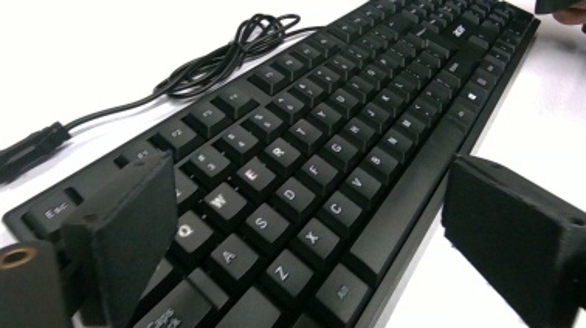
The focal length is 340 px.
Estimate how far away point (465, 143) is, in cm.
19.6
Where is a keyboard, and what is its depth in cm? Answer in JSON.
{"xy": [313, 147], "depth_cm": 17.0}
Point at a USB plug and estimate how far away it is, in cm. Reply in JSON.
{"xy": [20, 157], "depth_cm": 14.9}
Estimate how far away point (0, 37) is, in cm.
21.3
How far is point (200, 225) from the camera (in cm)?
13.1
